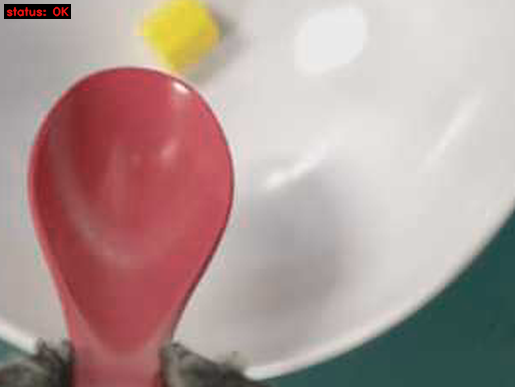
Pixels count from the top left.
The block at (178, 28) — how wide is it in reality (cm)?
1.6 cm

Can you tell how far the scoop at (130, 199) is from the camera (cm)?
18.4 cm

